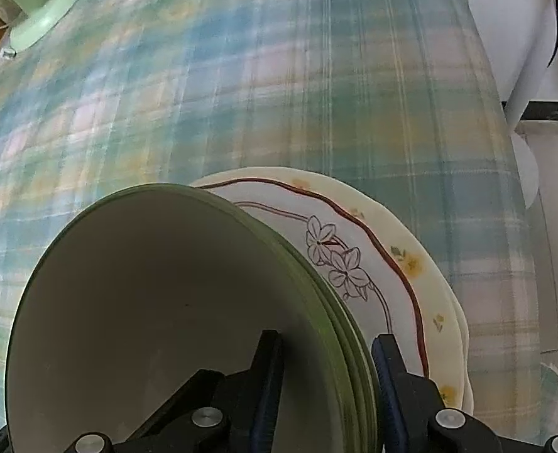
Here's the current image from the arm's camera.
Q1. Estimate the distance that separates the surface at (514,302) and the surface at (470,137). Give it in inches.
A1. Close to 4.1 in.

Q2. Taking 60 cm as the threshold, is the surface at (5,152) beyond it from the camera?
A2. no

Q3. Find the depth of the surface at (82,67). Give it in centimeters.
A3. Maybe 36.8 cm.

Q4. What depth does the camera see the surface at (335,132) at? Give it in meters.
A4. The depth is 0.242 m.

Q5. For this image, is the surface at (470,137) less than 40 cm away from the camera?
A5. yes

